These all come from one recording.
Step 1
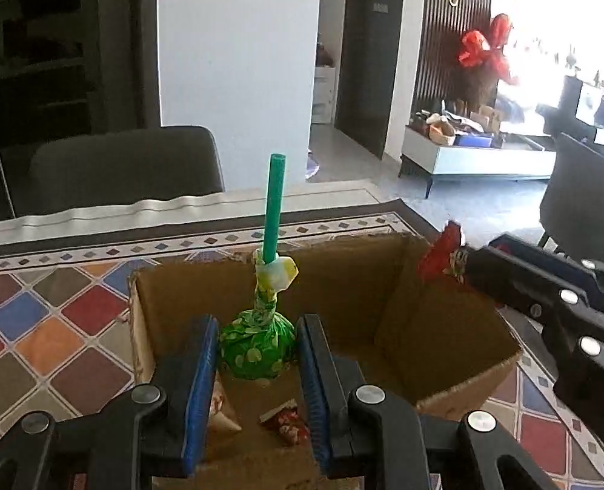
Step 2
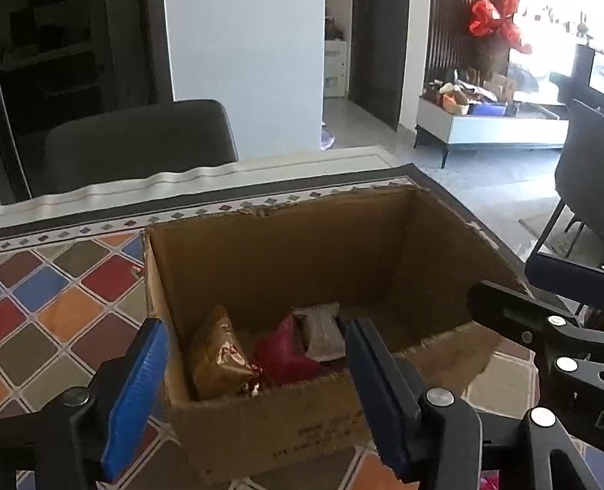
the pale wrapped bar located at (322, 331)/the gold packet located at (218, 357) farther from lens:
the pale wrapped bar
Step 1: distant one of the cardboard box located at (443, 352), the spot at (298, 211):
the spot at (298, 211)
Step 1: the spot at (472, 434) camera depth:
68 mm
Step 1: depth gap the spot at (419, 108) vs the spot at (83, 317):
2089 mm
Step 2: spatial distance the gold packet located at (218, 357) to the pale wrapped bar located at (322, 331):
100 mm
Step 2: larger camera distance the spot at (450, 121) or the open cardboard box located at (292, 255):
the spot at (450, 121)
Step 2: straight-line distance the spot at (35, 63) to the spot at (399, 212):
3376 mm
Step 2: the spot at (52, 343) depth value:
326 mm
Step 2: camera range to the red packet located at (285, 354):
299 mm
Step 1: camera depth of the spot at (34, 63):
2320 mm
